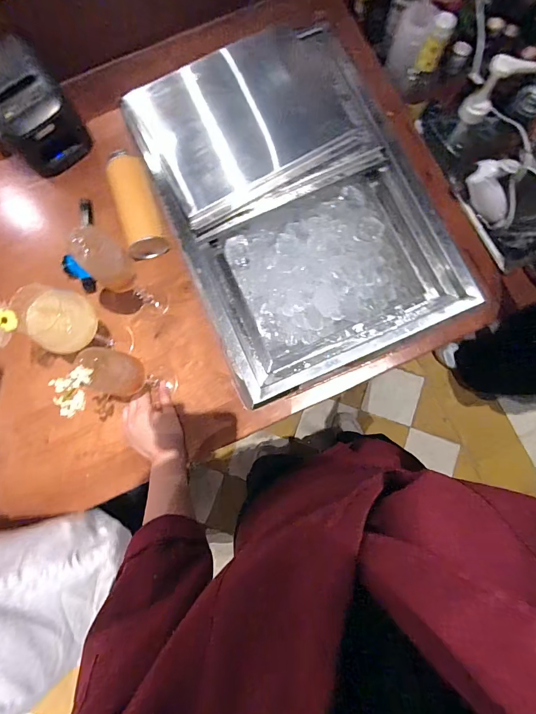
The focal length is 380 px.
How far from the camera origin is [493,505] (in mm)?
269

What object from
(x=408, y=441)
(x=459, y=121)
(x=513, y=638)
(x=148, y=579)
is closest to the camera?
(x=513, y=638)

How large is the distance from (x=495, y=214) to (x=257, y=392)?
53.6cm

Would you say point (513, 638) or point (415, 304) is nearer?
point (513, 638)

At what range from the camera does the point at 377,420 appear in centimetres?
144.0

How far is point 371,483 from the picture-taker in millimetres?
320

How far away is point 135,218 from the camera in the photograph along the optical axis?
0.631 meters

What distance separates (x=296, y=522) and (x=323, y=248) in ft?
1.917

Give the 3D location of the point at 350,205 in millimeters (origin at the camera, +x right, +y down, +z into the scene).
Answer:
(165, -305, 754)

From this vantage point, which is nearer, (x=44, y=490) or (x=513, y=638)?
(x=513, y=638)

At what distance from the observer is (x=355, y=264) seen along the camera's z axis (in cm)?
77.3

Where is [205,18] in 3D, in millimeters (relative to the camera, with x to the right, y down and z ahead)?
(-125, -673, 748)

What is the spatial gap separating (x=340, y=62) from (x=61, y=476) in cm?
91.2

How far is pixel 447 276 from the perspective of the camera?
0.665 m

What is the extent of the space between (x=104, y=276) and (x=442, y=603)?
467 mm

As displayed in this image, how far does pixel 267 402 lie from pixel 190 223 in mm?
347

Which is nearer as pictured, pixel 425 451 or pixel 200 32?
pixel 200 32

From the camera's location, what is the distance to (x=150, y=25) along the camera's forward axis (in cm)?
73.6

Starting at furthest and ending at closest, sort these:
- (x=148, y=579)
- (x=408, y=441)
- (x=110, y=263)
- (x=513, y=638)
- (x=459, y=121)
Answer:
(x=408, y=441) > (x=459, y=121) > (x=110, y=263) > (x=148, y=579) > (x=513, y=638)

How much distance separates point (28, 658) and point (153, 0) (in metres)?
1.087

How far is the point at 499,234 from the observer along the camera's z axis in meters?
0.743

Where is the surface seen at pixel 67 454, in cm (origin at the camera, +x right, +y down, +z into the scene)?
(-33.8, 16.5, 63.3)

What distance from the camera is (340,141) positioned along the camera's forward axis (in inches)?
27.19
